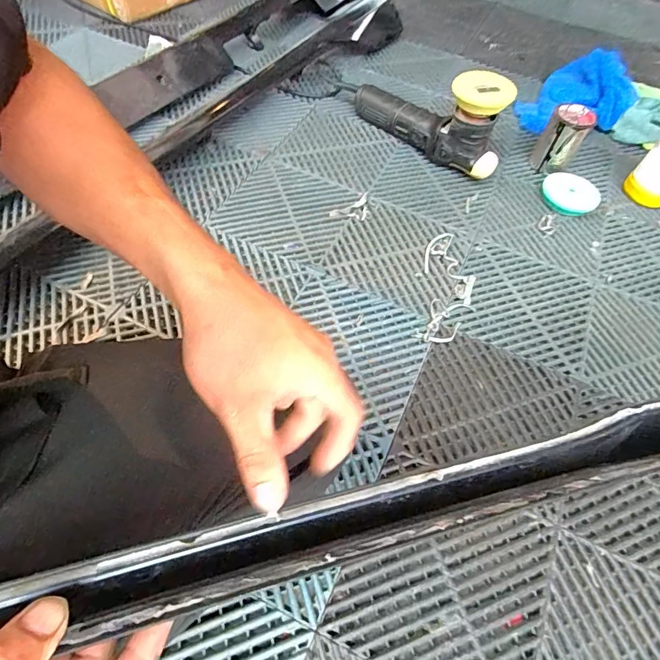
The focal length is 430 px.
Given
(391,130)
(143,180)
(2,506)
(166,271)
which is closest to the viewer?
(166,271)

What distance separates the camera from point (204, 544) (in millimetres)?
240

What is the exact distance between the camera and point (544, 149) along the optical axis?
808 mm

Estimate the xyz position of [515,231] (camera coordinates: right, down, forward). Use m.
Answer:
(0.315, -0.167, 0.729)

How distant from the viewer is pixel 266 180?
0.761m

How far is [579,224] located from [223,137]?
66.2 cm

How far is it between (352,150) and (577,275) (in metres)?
0.461

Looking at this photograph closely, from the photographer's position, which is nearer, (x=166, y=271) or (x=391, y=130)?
(x=166, y=271)

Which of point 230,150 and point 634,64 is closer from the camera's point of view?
point 230,150

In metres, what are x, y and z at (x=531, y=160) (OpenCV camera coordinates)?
(0.402, -0.337, 0.854)

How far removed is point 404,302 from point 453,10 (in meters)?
1.080

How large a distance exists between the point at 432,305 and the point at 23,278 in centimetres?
58.0

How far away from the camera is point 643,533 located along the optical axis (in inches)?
18.87

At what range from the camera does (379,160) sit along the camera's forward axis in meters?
0.822

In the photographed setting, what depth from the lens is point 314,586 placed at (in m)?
0.426

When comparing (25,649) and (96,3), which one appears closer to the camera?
(25,649)

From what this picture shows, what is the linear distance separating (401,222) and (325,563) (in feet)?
1.957

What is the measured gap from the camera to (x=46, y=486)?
310 millimetres

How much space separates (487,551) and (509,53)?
1182mm

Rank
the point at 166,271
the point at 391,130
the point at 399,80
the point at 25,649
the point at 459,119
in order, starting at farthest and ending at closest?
the point at 399,80 → the point at 391,130 → the point at 459,119 → the point at 166,271 → the point at 25,649

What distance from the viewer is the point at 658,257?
2.369 feet

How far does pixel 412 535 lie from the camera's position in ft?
0.790

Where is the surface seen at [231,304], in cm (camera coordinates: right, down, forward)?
(-5.3, -1.4, 23.4)
